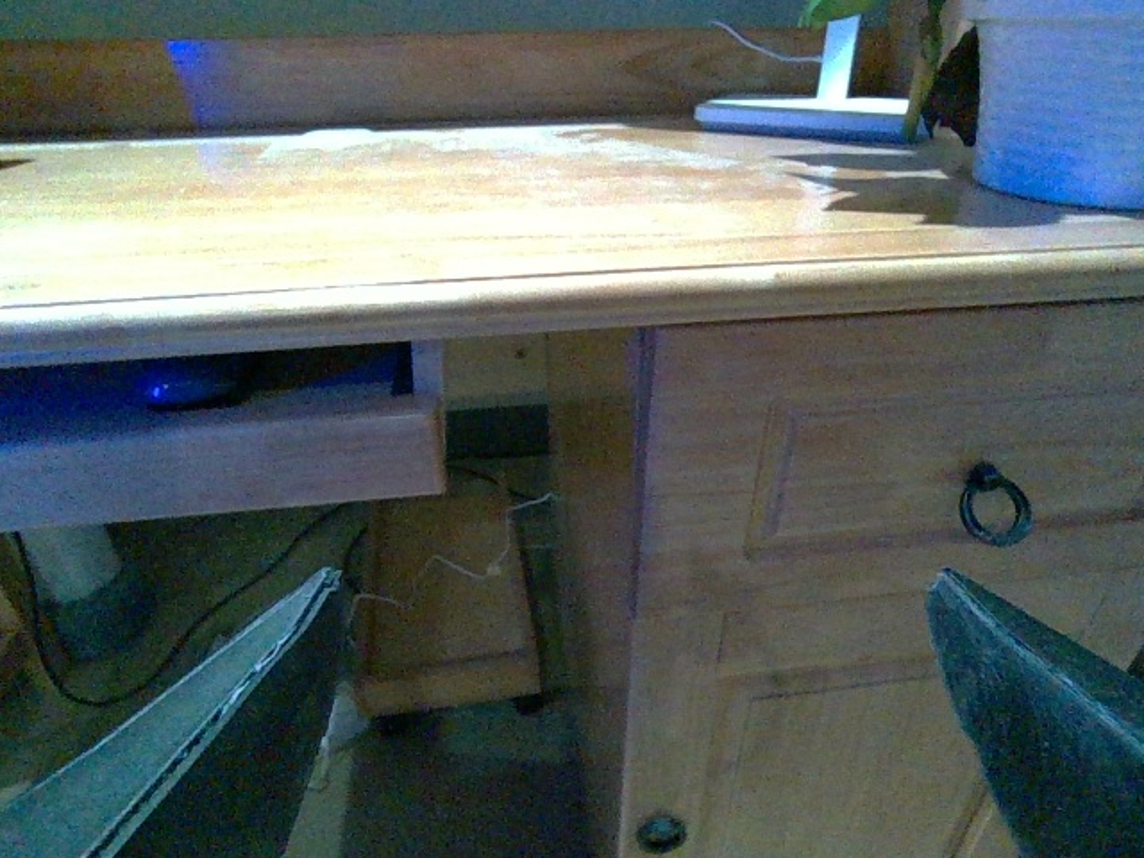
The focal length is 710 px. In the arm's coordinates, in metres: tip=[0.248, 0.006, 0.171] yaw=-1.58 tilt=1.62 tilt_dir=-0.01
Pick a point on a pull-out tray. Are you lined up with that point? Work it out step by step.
Pull-out tray: pixel (235, 463)
Going straight down, the gripper lands at: (626, 761)
Gap right in the image ≈ -0.168 m
Gap up in the image ≈ 0.207 m
Image right, in the arm's axes = (cos(yaw), sin(yaw)) = (cos(-1.58), sin(-1.58)) = (-0.009, -1.000)
Image up, in the arm's axes = (-sin(yaw), cos(yaw)) = (1.000, -0.009)
Move = gap right · image right + gap up · image up = -0.168 · (-0.009, -1.000) + 0.207 · (1.000, -0.009) = (0.209, 0.166) m
New position = tip + move = (0.248, 0.006) + (0.209, 0.166) = (0.457, 0.172) m
Length of the move = √(0.209² + 0.166²) = 0.267 m
Lined up (within 0.02 m)? 0.267 ≥ 0.02, so no
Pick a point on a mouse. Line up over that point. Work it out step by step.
Mouse: pixel (195, 379)
Going straight down, the gripper lands at: (626, 761)
Gap right in the image ≈ -0.183 m
Gap up in the image ≈ 0.221 m
Image right, in the arm's axes = (cos(yaw), sin(yaw)) = (cos(-1.58), sin(-1.58)) = (-0.009, -1.000)
Image up, in the arm's axes = (-sin(yaw), cos(yaw)) = (1.000, -0.009)
Move = gap right · image right + gap up · image up = -0.183 · (-0.009, -1.000) + 0.221 · (1.000, -0.009) = (0.223, 0.181) m
New position = tip + move = (0.248, 0.006) + (0.223, 0.181) = (0.471, 0.187) m
Length of the move = √(0.223² + 0.181²) = 0.287 m
Lined up before the move (within 0.02 m)? 0.287 ≥ 0.02, so no
